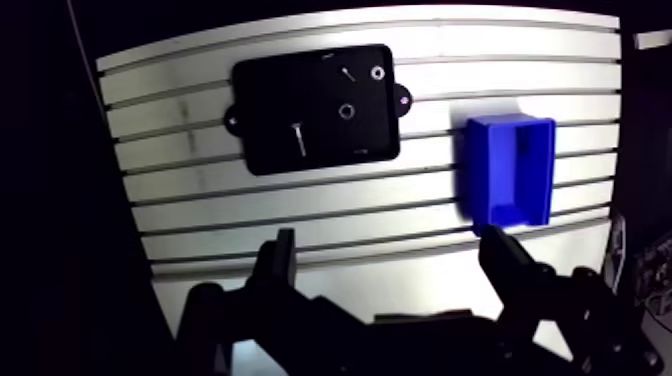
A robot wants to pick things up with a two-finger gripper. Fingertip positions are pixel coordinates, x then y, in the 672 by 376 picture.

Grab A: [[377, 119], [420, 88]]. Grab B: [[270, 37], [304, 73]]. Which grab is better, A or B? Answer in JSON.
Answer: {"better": "B", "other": "slips"}

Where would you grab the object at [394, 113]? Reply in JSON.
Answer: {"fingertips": [[323, 151], [325, 172]]}

